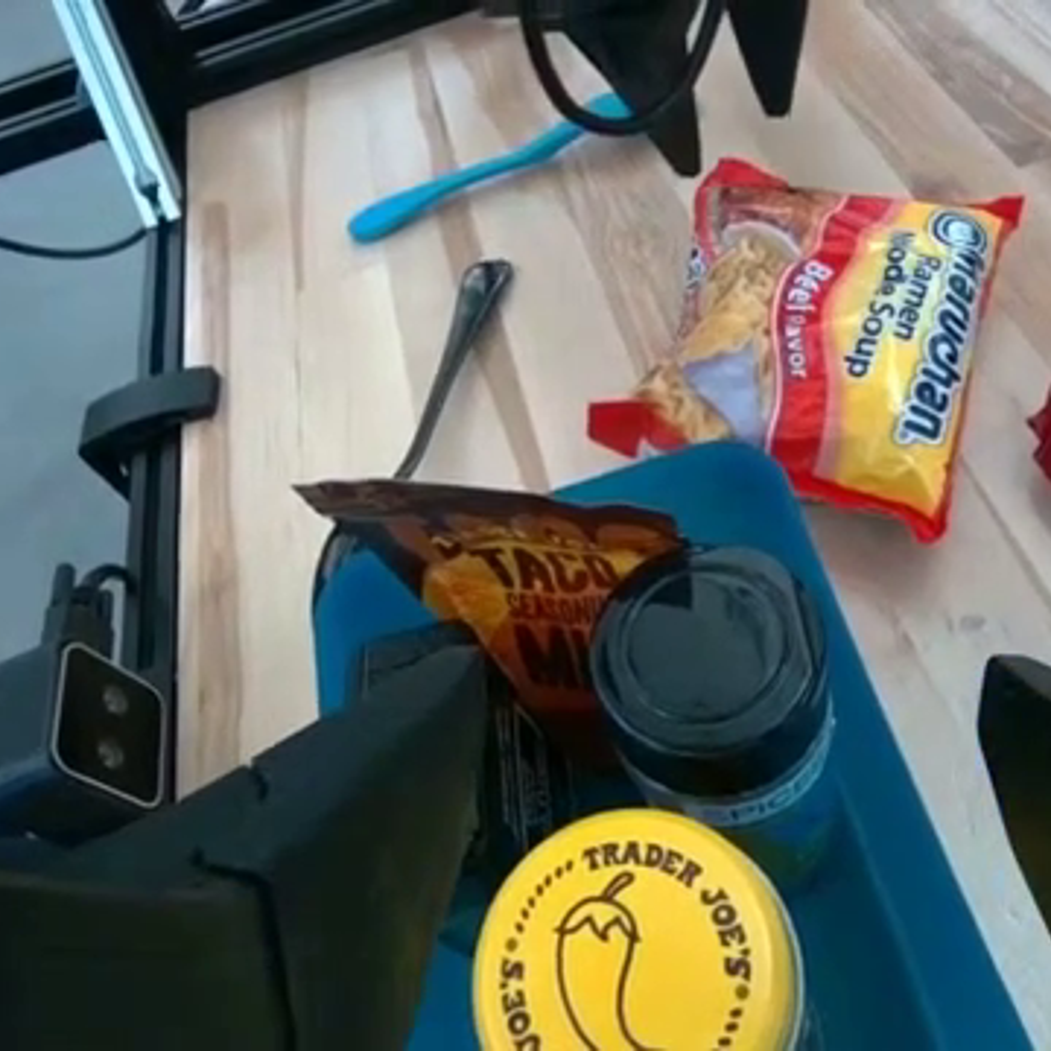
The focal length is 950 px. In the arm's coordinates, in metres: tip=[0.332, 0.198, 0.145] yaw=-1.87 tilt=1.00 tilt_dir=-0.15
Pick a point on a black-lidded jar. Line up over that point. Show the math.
Black-lidded jar: pixel (716, 687)
Spot straight below the gripper: (827, 966)
Error right in the picture: about -0.010 m
Error up in the picture: about 0.027 m
Picture right, in the arm's axes = (cos(yaw), sin(yaw)) = (cos(-1.87), sin(-1.87)) = (-0.295, -0.956)
Picture up, in the arm's axes = (-sin(yaw), cos(yaw)) = (0.956, -0.295)
Move = error right * picture right + error up * picture up = -0.010 * (-0.295, -0.956) + 0.027 * (0.956, -0.295) = (0.029, 0.002) m
Target = tip + move = (0.332, 0.198) + (0.029, 0.002) = (0.361, 0.200) m
Length of the move = sqrt(0.029^2 + 0.002^2) = 0.029 m
Lined up before the move (within 0.02 m)? 0.029 >= 0.02, so no
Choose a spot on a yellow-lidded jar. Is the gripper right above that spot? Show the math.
Yellow-lidded jar: pixel (634, 935)
Spot straight below the gripper: (827, 966)
Error right in the picture: about -0.023 m
Error up in the picture: about -0.016 m (measured parallel to the ground, though from here the point appears above the landing spot)
Picture right, in the arm's axes = (cos(yaw), sin(yaw)) = (cos(-1.87), sin(-1.87)) = (-0.295, -0.956)
Picture up, in the arm's axes = (-sin(yaw), cos(yaw)) = (0.956, -0.295)
Move = error right * picture right + error up * picture up = -0.023 * (-0.295, -0.956) + (-0.016) * (0.956, -0.295) = (-0.009, 0.027) m
Target = tip + move = (0.332, 0.198) + (-0.009, 0.027) = (0.323, 0.225) m
Length of the move = sqrt((-0.009)^2 + 0.027^2) = 0.028 m
Lined up (within 0.02 m)? 0.028 >= 0.02, so no
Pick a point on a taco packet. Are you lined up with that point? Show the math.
Taco packet: pixel (489, 570)
Spot straight below the gripper: (827, 966)
Error right in the picture: about -0.062 m
Error up in the picture: about 0.067 m
Picture right, in the arm's axes = (cos(yaw), sin(yaw)) = (cos(-1.87), sin(-1.87)) = (-0.295, -0.956)
Picture up, in the arm's axes = (-sin(yaw), cos(yaw)) = (0.956, -0.295)
Move = error right * picture right + error up * picture up = -0.062 * (-0.295, -0.956) + 0.067 * (0.956, -0.295) = (0.082, 0.040) m
Target = tip + move = (0.332, 0.198) + (0.082, 0.040) = (0.414, 0.238) m
Length of the move = sqrt(0.082^2 + 0.040^2) = 0.091 m
Lined up (within 0.02 m)? 0.091 >= 0.02, so no
